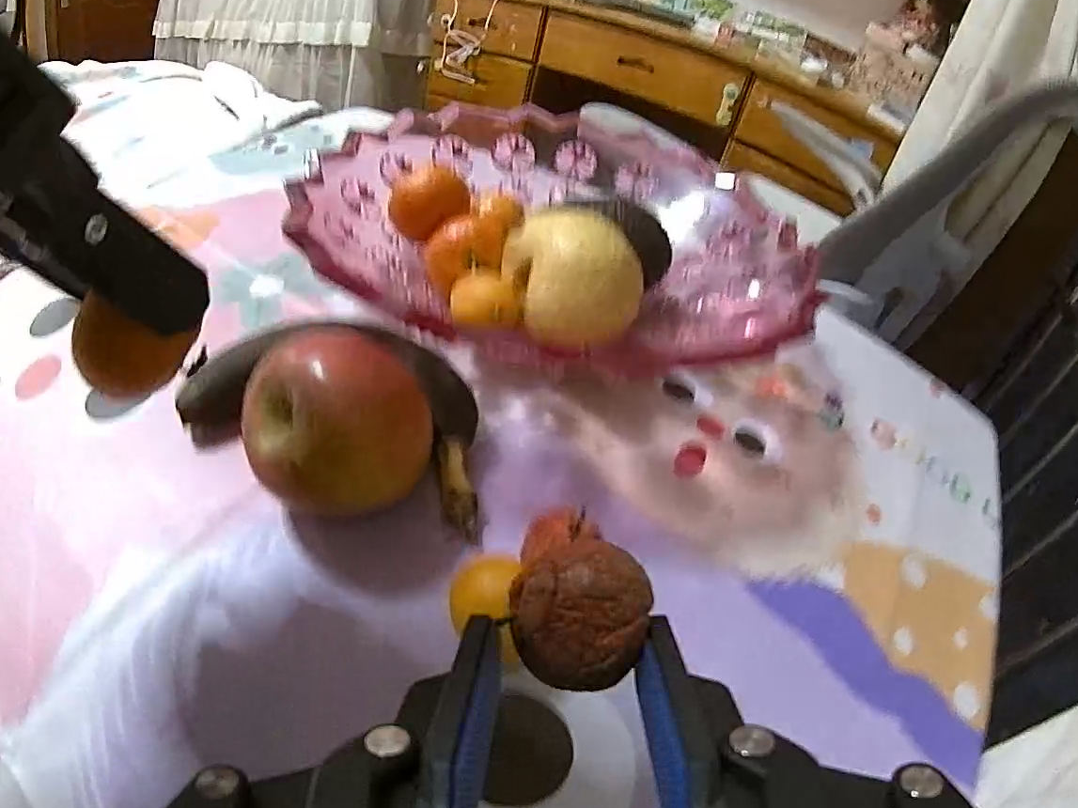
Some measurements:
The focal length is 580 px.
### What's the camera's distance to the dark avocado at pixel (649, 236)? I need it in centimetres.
28cm.

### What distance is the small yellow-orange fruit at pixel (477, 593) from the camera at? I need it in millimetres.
174mm.

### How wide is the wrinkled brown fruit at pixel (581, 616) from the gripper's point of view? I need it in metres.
0.03m.

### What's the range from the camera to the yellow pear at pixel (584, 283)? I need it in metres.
0.23m.

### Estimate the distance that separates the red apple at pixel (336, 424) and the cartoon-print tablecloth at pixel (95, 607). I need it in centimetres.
13cm.

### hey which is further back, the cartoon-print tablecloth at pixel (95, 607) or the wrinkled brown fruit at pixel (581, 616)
The cartoon-print tablecloth.

